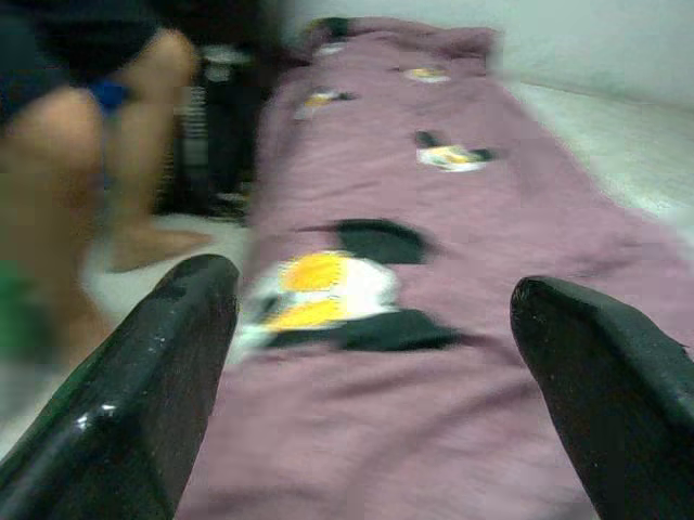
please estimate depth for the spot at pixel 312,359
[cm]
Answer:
31.3 cm
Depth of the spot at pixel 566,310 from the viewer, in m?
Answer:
0.080 m
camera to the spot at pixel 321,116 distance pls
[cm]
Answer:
79.3 cm
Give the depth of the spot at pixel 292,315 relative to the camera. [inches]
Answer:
14.7 in
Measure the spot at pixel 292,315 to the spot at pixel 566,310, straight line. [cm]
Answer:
30.8 cm
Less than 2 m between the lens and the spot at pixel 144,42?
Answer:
yep
